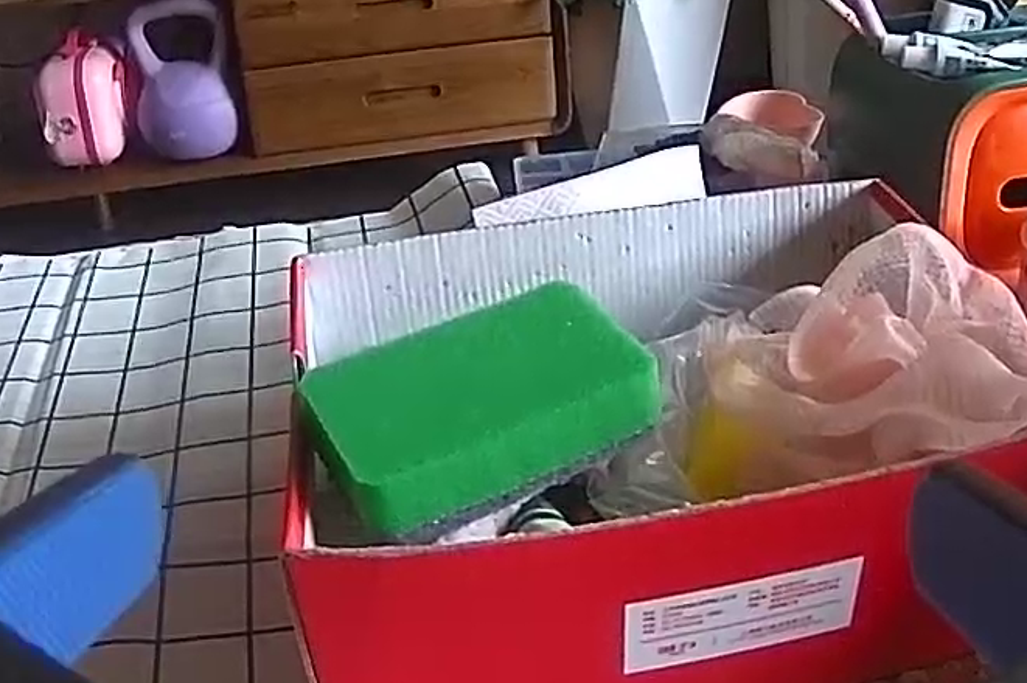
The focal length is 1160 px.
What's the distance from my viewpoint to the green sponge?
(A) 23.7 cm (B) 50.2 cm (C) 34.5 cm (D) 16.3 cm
(C)
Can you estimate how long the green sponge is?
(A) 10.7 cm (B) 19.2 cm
(A)
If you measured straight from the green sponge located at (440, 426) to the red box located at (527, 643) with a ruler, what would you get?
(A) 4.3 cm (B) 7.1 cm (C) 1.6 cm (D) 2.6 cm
(B)
